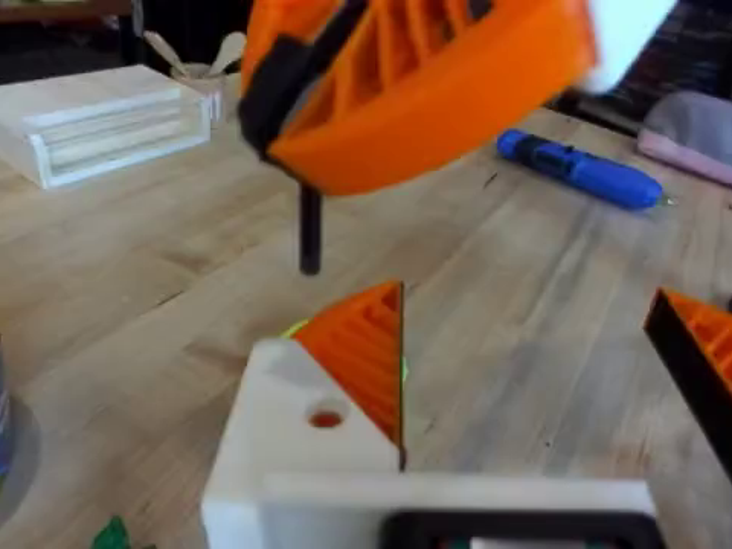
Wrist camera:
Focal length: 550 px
Query: So how far away from us is the blue screwdriver at (581, 165) in this picture, in cm? Just the number.
Result: 66.8
Query: distance from the blue screwdriver at (581, 165) to the point at (665, 441), in cm? Just the number.
Result: 39.0
Query: Work out whether the point at (651, 215) or the point at (665, 441) is the more distant one.
Result: point at (651, 215)
Query: Compute the norm of the vector from the point at (651, 215) to the point at (368, 177). Give it in cm. Just the number.
Result: 65.5
Query: From the camera, how far is the point at (220, 418), in cm? Just the number.
Result: 34.5
Query: Need the farther of the point at (368, 177) and the point at (28, 101) from the camera.
Result: point at (28, 101)
Query: Tell me the distance from the camera to the point at (57, 380). Give it in cm. Just the number.
Result: 35.3
